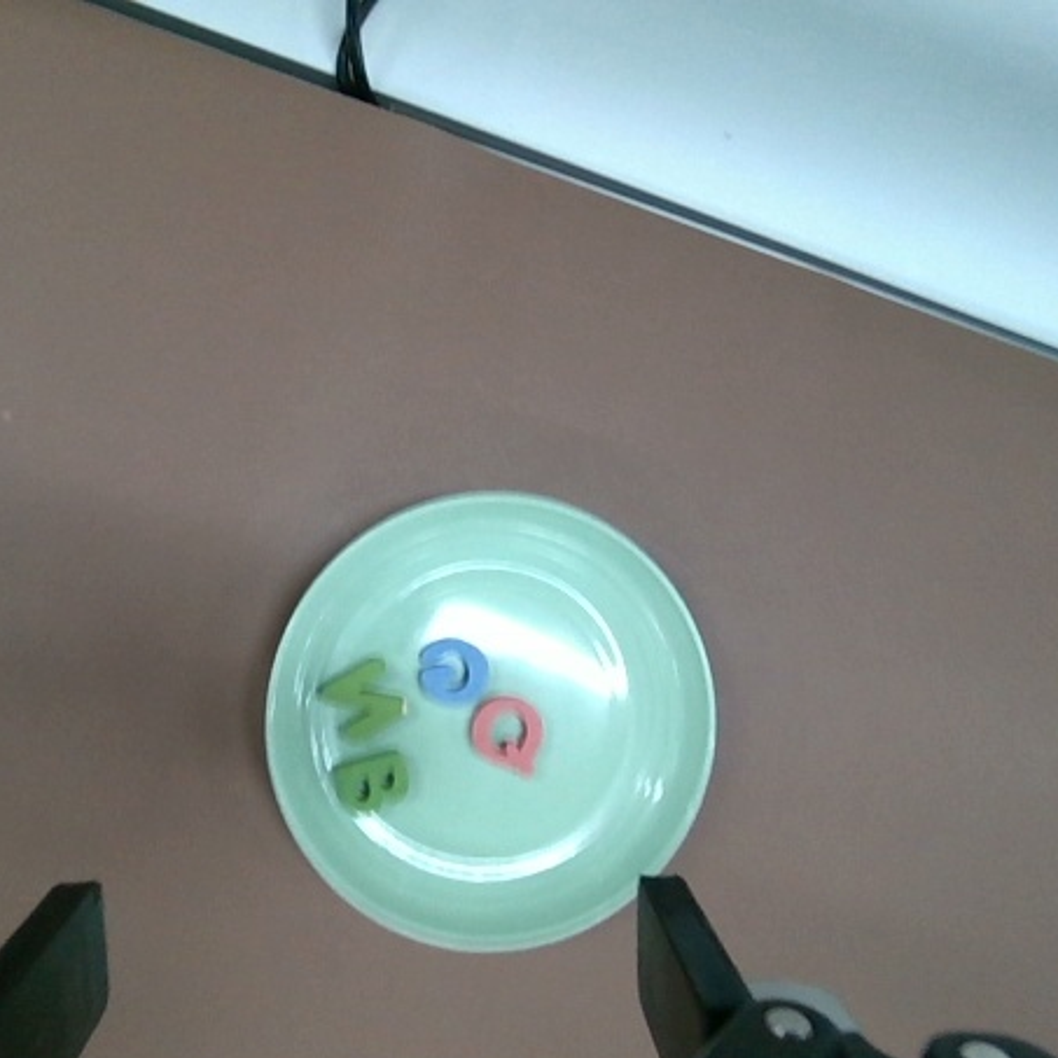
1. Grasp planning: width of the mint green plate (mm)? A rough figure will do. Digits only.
194
